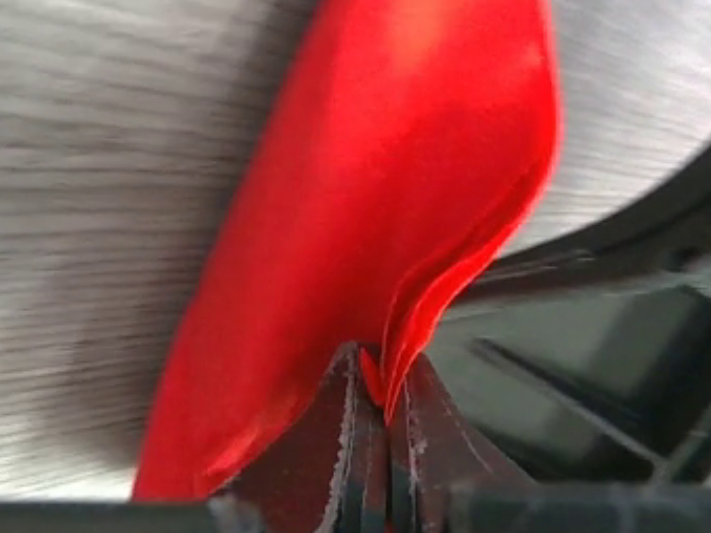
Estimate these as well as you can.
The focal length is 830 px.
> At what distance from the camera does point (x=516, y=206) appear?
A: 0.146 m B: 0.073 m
A: 0.146 m
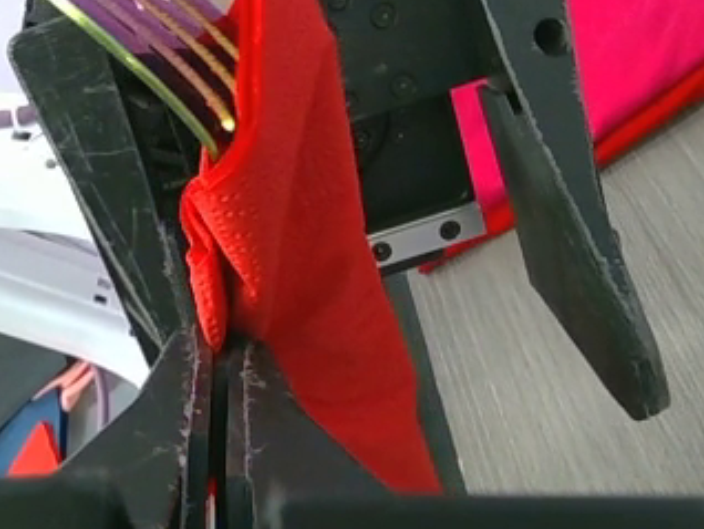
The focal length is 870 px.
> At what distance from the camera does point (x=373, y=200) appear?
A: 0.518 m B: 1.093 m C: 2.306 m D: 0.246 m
D: 0.246 m
